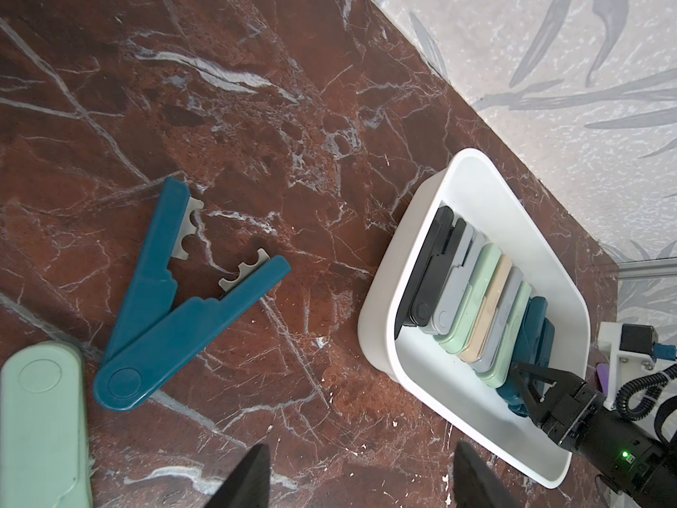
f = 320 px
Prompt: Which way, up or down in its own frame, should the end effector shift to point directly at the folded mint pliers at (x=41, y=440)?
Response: For pointing at the folded mint pliers at (x=41, y=440), the required vertical shift in gripper coordinates is down.

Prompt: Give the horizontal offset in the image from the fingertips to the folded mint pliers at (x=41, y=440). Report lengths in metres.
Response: For the folded mint pliers at (x=41, y=440): 0.17 metres to the left.

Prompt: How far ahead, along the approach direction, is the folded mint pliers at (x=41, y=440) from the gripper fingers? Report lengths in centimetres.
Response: Roughly 5 centimetres ahead of the tips.

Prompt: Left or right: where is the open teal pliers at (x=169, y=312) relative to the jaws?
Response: For the open teal pliers at (x=169, y=312), it's left.

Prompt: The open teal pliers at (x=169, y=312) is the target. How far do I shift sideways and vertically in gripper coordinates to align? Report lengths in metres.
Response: The sideways and vertical offset from the gripper's axis to the open teal pliers at (x=169, y=312) is 0.12 metres to the left and 0.02 metres down.

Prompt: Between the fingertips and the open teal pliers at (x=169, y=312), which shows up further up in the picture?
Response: In the picture, the open teal pliers at (x=169, y=312) appears further up.

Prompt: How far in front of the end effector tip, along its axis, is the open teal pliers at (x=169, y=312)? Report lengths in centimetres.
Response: Around 11 centimetres forward.

